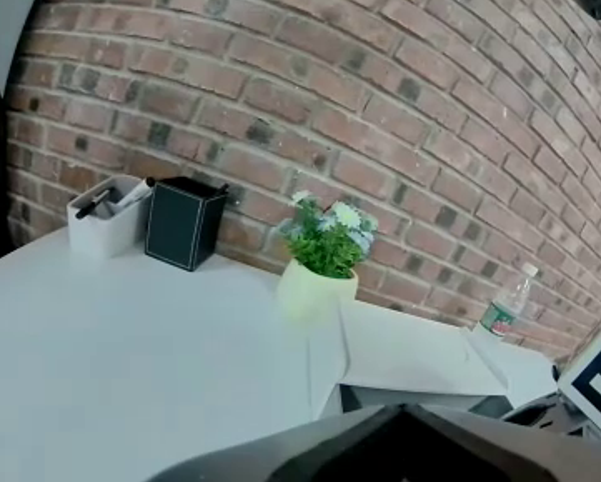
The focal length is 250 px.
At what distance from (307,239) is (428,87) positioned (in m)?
0.342

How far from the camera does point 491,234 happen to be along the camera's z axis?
1.463 ft

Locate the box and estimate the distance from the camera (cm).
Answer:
[407,356], 24.0 cm

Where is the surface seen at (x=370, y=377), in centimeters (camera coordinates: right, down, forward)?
(5.6, 12.2, 19.9)

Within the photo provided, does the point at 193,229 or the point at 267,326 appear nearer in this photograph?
the point at 267,326

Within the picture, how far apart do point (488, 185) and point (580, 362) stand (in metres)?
0.450

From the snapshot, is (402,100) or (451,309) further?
(451,309)

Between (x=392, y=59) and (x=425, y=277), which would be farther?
(x=425, y=277)

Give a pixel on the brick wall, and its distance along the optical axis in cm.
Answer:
(407,64), 37.4 cm

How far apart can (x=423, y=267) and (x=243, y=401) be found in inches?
16.59

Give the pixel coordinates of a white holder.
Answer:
[105,215]

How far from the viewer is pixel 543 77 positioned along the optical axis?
32.8 centimetres

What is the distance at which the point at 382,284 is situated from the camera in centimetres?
50.2

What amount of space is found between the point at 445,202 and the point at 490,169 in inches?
4.87

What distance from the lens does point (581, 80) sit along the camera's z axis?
30.3cm

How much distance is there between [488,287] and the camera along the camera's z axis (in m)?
0.484

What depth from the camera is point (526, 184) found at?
15.84 inches

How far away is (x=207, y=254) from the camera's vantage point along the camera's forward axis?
1.492 feet

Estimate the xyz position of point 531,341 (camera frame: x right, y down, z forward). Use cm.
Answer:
(71.9, 31.5, 52.9)

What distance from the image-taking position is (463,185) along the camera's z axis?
1.391 ft

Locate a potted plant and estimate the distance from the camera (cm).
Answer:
(325,246), 36.3 cm

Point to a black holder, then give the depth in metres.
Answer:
(183, 220), 0.387 metres
